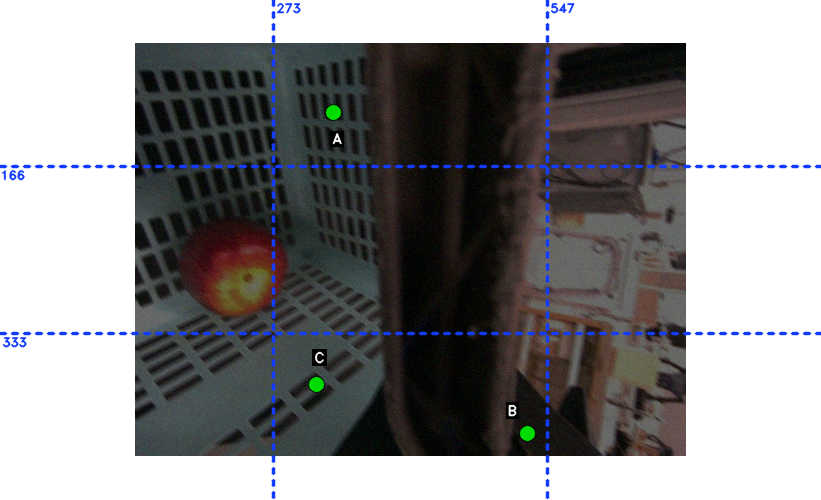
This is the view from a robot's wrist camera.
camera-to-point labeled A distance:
27.4 centimetres.
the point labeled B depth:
5.7 centimetres.
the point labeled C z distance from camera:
23.4 centimetres.
